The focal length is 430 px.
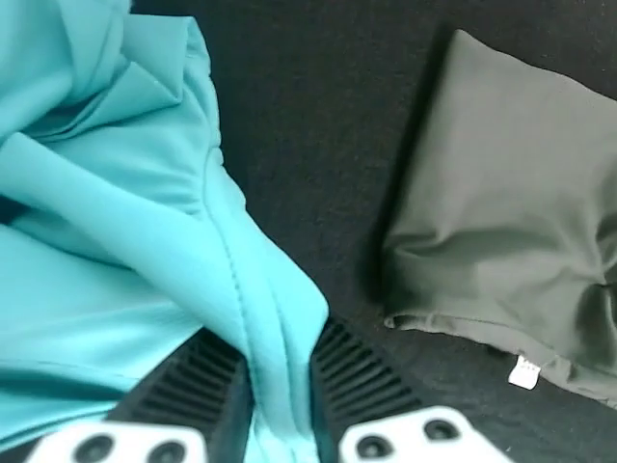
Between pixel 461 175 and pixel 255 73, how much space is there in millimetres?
118

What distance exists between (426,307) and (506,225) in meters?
0.08

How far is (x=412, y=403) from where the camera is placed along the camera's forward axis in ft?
0.28

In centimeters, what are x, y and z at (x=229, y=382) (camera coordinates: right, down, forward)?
(-1.9, 3.2, 9.2)

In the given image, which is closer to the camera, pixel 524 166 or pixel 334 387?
pixel 334 387

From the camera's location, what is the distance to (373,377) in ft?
0.30

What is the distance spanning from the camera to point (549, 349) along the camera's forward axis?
0.22 m

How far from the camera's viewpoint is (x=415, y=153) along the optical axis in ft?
0.75

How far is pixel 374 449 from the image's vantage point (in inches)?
2.94

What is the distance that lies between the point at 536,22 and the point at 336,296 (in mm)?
187

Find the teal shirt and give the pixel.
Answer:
(107, 213)

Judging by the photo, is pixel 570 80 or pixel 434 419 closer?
pixel 434 419

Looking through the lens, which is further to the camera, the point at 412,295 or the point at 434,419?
the point at 412,295

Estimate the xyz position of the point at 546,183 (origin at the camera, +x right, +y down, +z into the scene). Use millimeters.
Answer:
(128, -27, 245)

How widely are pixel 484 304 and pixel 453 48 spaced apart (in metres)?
0.14

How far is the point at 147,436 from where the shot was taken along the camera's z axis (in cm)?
7.3

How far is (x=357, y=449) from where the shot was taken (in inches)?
2.89

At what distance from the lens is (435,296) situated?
19.5cm
